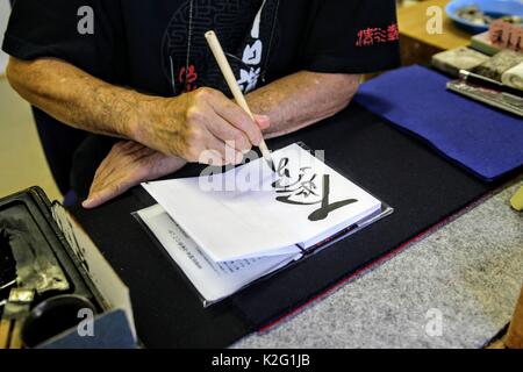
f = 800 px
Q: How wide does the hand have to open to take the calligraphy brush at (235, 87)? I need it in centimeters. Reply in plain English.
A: Something like 0.8 cm.
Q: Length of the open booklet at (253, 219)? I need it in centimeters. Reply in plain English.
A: I'd say 20.5 cm.
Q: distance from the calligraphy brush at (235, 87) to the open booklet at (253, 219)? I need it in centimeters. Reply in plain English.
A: They're about 13.0 cm apart.
